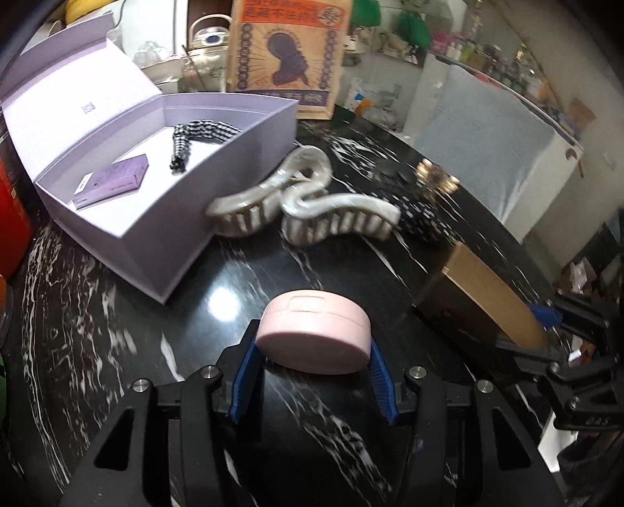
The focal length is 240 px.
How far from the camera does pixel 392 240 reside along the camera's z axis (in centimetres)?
18.3

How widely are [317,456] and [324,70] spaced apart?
0.400 meters

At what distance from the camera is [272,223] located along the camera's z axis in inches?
6.97

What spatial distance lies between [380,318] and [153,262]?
13.7cm

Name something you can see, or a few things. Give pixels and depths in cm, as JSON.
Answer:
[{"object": "checked scrunchie", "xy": [199, 137], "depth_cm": 24.3}, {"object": "open lilac box", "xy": [156, 218], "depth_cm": 10.3}, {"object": "pink oval case", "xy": [315, 330], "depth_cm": 8.1}, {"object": "small purple packet", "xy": [113, 179], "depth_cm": 16.6}, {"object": "black marble table", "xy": [117, 320], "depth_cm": 11.4}]

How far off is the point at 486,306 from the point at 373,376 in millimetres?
77

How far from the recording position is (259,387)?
11.0 centimetres

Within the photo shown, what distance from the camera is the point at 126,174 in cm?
17.1

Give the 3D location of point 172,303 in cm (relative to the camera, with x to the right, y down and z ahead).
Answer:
(-8.5, 2.4, 12.9)

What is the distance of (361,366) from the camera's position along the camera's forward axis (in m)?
0.098

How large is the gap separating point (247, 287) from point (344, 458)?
11.4 cm

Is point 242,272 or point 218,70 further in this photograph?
point 218,70

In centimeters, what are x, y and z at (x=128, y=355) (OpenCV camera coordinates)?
(-10.8, 5.4, 10.4)

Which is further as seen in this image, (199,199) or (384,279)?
(384,279)

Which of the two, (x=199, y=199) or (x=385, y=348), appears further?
(x=199, y=199)

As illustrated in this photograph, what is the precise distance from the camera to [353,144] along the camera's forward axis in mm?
279

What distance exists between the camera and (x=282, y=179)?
15.4 centimetres

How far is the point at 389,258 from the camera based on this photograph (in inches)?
6.74
